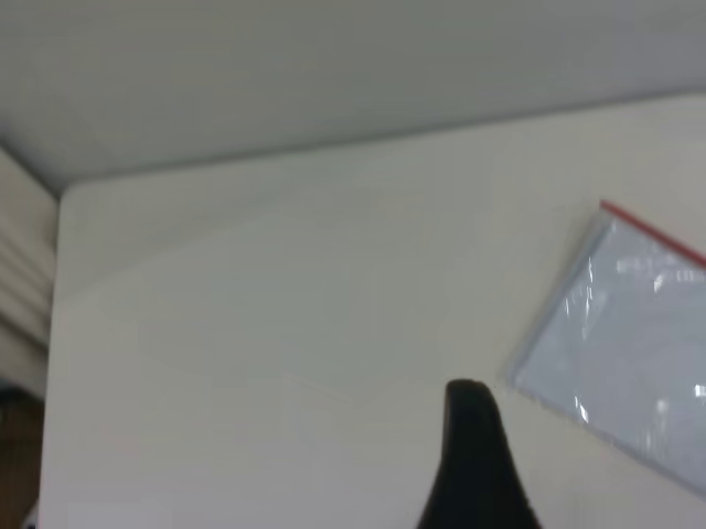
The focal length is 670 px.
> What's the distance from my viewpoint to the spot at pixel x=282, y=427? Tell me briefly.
Close to 678 mm.
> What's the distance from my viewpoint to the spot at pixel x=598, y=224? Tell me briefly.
Close to 753 mm.
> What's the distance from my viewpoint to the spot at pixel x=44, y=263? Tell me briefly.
Close to 761 mm.
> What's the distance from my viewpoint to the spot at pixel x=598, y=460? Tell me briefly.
Close to 652 mm.
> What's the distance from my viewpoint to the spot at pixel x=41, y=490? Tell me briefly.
Close to 665 mm.
